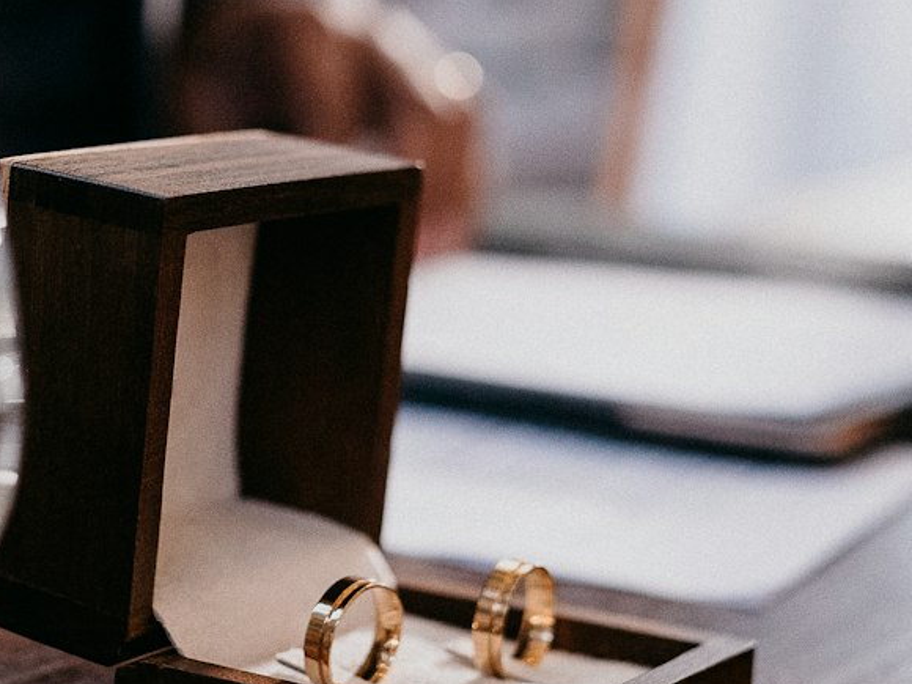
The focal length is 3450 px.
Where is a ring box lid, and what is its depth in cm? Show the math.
Pixel: (165, 307)
Edges: (66, 647), (302, 142)
Size in pixels = √((302 − 66)² + (647 − 142)²) = 557 px
Actual size ≈ 8.9 cm
Distance = focal length × actual size ÷ size in pixels = 3450 × 8.9 ÷ 557 = 55.1 cm
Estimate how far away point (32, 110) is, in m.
1.190
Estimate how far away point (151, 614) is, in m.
0.544
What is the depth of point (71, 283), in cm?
54.2
